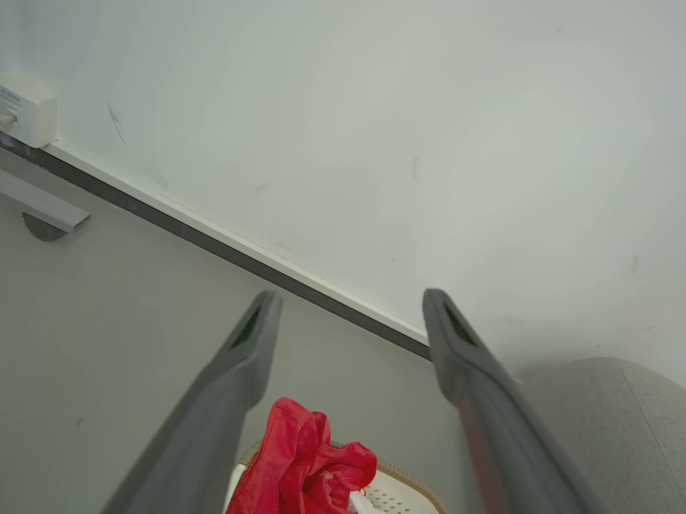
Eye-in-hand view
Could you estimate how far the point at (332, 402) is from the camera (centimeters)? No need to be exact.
~63 centimeters
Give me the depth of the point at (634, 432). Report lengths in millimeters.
~472 millimeters
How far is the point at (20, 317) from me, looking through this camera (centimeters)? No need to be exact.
~48 centimeters
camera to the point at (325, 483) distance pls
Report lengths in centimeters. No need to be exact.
~39 centimeters
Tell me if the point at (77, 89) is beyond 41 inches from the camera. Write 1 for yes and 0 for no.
0
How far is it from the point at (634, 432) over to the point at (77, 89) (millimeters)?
~1010 millimeters
